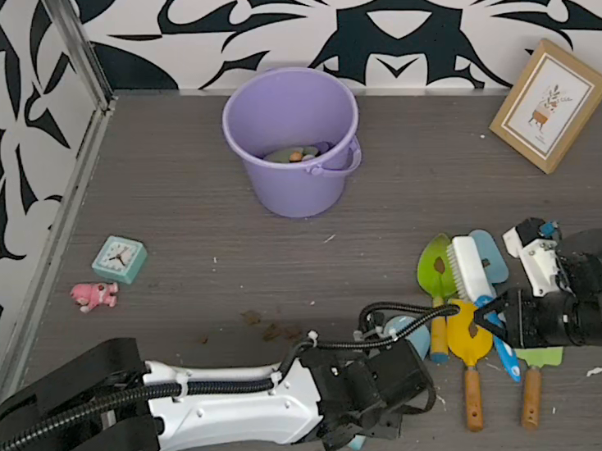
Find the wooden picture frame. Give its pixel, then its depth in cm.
(550, 100), 109.2 cm
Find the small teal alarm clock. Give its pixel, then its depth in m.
(123, 260), 0.973 m
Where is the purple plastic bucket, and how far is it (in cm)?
(296, 140), 111.7 cm
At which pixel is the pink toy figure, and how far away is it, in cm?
(86, 298), 93.1 cm
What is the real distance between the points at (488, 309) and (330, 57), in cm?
63.0
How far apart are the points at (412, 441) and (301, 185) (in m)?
0.43
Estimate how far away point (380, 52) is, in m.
1.21
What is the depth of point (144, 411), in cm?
46.2
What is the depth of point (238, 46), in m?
1.18
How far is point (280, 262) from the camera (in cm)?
101.1
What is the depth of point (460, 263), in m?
0.80
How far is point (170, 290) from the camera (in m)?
0.97
